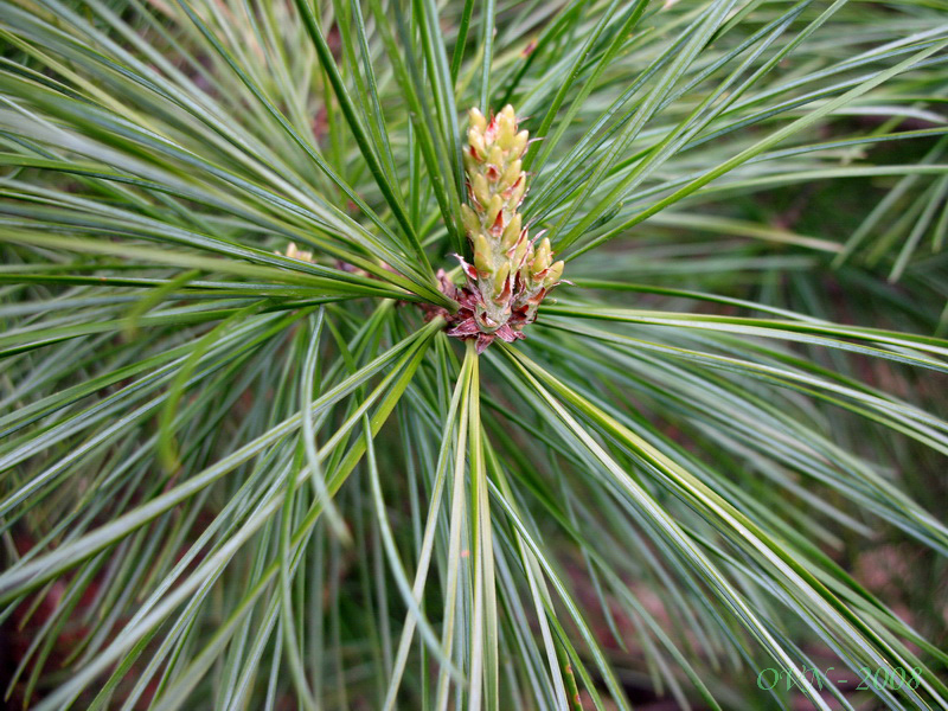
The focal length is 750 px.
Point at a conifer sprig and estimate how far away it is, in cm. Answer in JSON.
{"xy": [500, 237], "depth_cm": 13.1}
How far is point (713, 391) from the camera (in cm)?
17.0
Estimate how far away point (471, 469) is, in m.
0.123
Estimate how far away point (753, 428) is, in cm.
16.8
